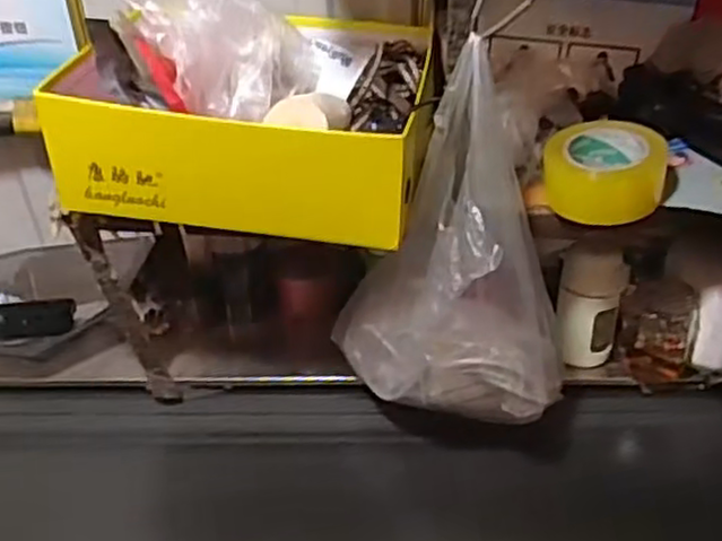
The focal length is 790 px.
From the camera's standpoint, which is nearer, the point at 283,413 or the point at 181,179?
the point at 181,179

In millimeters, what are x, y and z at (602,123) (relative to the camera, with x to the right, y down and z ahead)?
(255, -152, 825)

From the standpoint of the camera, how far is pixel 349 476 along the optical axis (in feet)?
2.939

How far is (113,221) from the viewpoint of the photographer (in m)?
0.826

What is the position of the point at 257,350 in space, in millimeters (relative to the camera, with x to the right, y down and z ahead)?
(-141, 113, 1106)

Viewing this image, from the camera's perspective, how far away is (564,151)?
2.608 ft

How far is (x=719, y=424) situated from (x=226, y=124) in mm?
681

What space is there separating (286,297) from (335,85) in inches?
12.96

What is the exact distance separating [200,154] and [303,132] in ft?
0.320

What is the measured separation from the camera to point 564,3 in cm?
94.8

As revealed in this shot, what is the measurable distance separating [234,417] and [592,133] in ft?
1.756

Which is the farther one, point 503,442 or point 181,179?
point 503,442

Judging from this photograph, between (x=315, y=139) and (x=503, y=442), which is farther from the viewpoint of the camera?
(x=503, y=442)

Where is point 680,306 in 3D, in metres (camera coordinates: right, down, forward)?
(0.386, 0.044, 0.930)

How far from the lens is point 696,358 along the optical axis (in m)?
0.962

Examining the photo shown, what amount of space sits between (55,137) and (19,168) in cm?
39.9

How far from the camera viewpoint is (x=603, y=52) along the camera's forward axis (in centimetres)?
96.5

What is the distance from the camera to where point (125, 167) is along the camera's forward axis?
750 mm

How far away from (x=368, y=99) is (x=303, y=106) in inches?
5.68

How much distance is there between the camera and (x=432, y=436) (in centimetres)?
91.9

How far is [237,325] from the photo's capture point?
1.103 m
